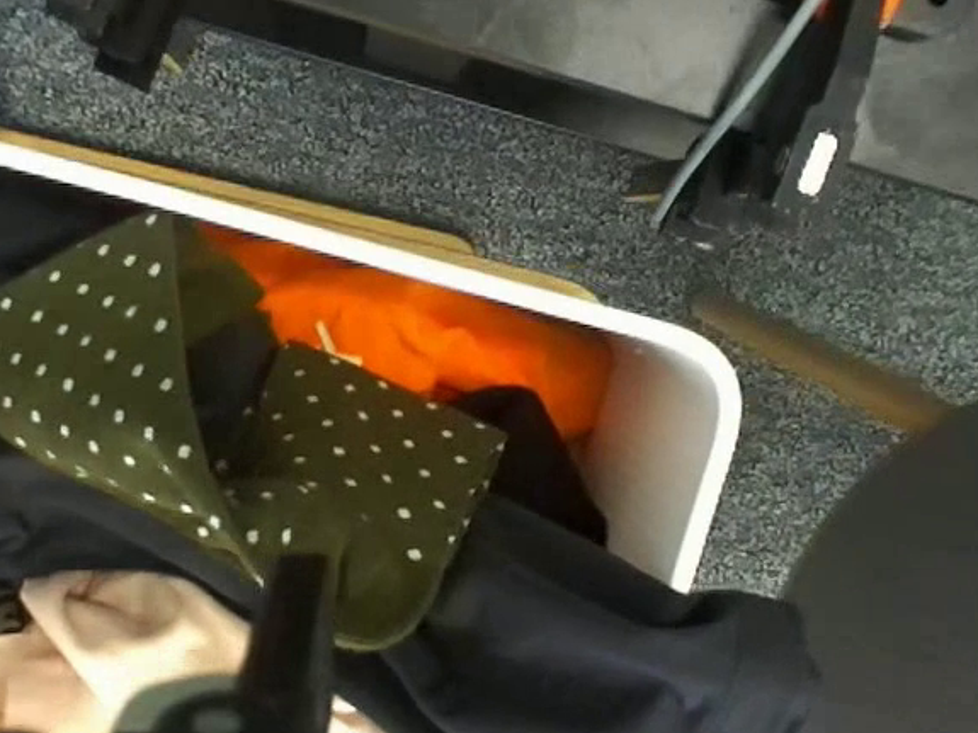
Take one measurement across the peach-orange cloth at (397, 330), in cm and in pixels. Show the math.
Actual span ≈ 14.0 cm
Edge pixels: (262, 289), (604, 393)
Apparent span = sqrt((604 - 262)^2 + (393 - 289)^2) = 357 px
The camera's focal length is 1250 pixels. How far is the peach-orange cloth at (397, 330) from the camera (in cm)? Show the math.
Distance from the camera = focal length * actual span / apparent span = 1250 * 14.0 / 357 = 49.0 cm
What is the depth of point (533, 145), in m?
1.194
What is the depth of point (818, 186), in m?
0.381
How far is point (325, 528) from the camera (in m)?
0.378
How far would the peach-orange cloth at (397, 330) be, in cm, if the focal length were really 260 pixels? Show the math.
Distance from the camera = focal length * actual span / apparent span = 260 * 14.0 / 357 = 10.2 cm
